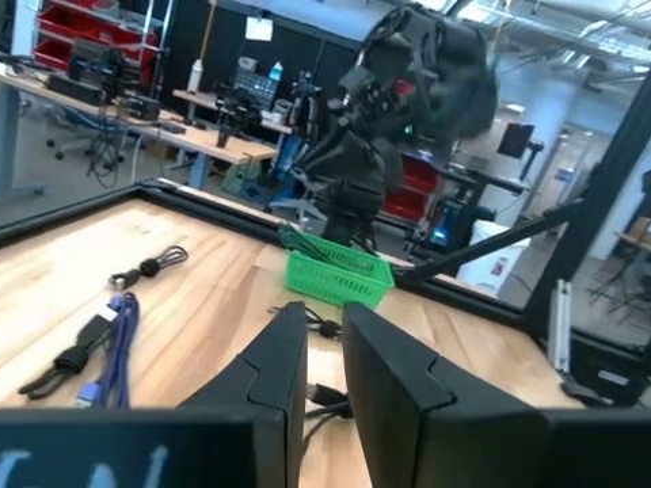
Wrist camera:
### Is it the case that the spot at pixel 343,114 lies farther from the camera than the spot at pixel 545,163? True or false?
false

### Depth difference? the spot at pixel 459,255 vs. the spot at pixel 179,380.
About 39.7 centimetres.

### More than 29 centimetres between the camera and the spot at pixel 327,307? True or false?
true

### Depth of the spot at pixel 21,327 from the viewer?
34.9 centimetres or so.

### How far is the spot at pixel 356,289 from where the picture was taken?
Approximately 60.2 centimetres.

### Distance from the spot at pixel 356,289 to the spot at pixel 343,114?
My estimate is 23.0 centimetres.

### How far are the spot at pixel 179,380 and the spot at pixel 327,307 from each other?
Around 27.2 centimetres.

### dist the spot at pixel 21,327 to the spot at pixel 545,163?
527.4 centimetres

